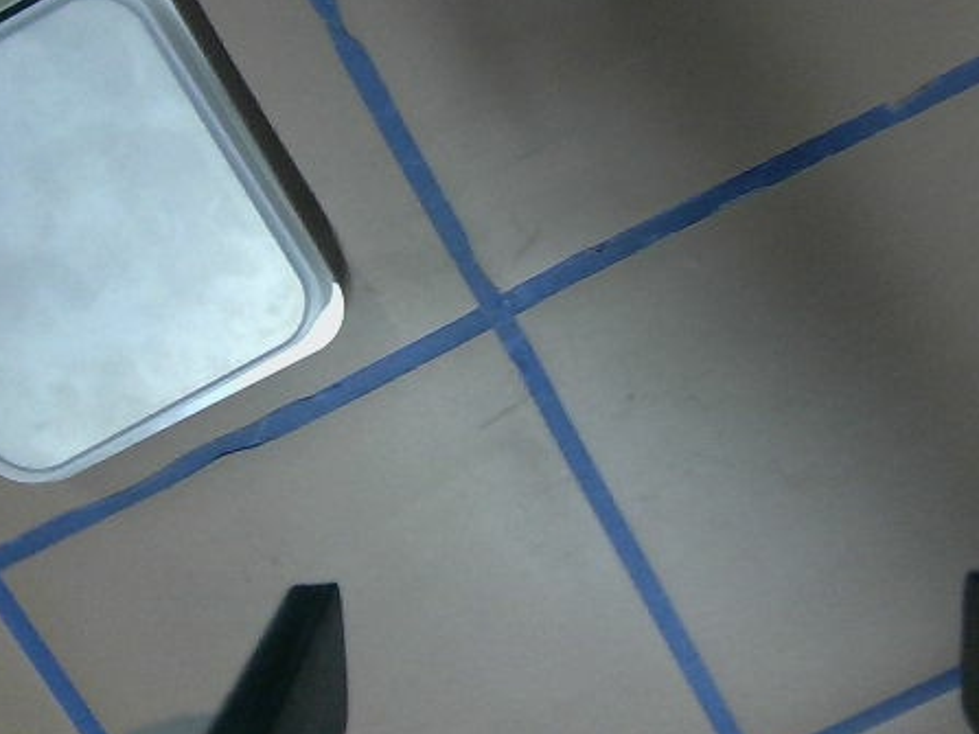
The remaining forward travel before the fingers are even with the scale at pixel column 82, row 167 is 20.1 centimeters.
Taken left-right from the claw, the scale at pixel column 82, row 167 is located 18.3 centimeters to the left.
